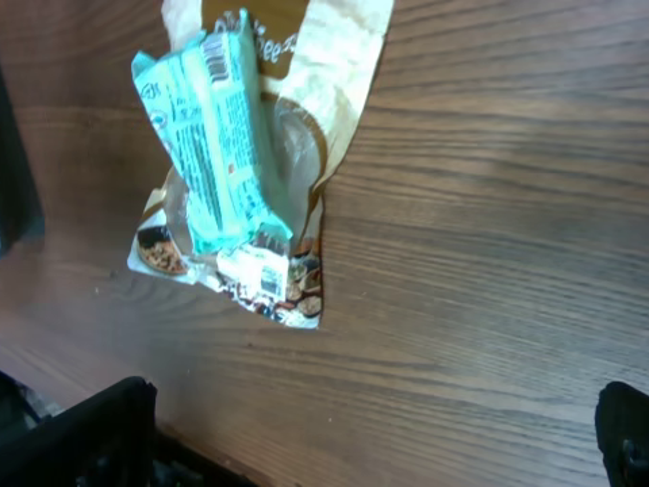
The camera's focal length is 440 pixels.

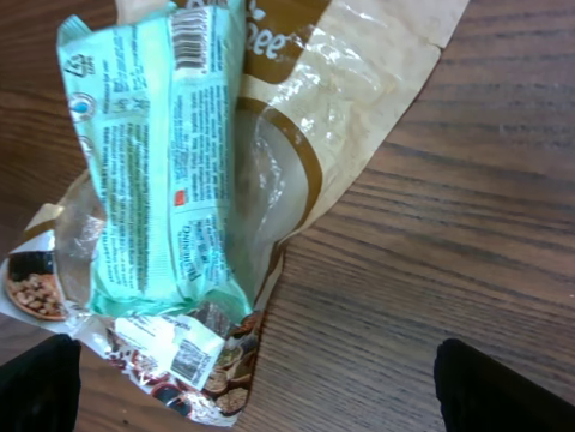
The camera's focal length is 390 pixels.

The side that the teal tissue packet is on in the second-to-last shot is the left.
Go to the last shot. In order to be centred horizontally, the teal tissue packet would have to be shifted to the right.
